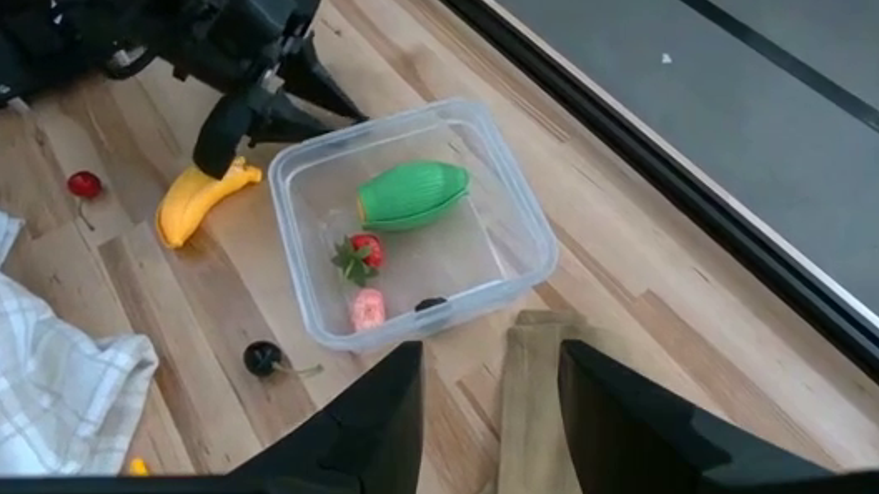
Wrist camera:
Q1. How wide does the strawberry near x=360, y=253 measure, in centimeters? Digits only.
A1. 3.7

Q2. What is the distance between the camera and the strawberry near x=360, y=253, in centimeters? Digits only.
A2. 39.4

